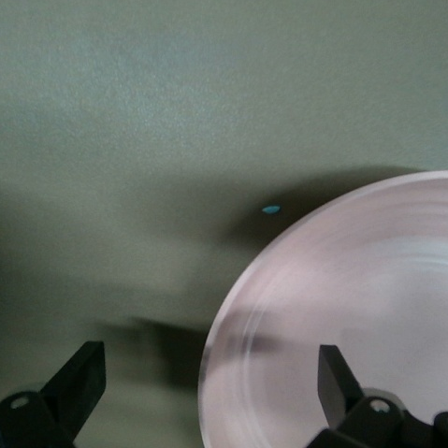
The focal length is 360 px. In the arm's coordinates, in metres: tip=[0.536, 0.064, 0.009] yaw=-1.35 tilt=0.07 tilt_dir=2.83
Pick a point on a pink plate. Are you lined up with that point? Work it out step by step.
Pink plate: at (401, 308)
Going straight down, the gripper lands at: (212, 364)
Gap right in the image: about 0.089 m
Gap up in the image: about 0.021 m
Image right, in the arm's axes = (cos(yaw), sin(yaw)) = (cos(-1.35), sin(-1.35)) = (0.219, -0.976)
Image up, in the arm's axes = (-sin(yaw), cos(yaw)) = (0.976, 0.219)
Move = gap right * image right + gap up * image up = 0.089 * (0.219, -0.976) + 0.021 * (0.976, 0.219) = (0.040, -0.082) m
Goal = tip + move = (0.536, 0.064) + (0.040, -0.082) = (0.576, -0.018) m
Distance to move = sqrt(0.040^2 + (-0.082)^2) = 0.091 m
Lined up (within 0.02 m)? 0.091 >= 0.02, so no
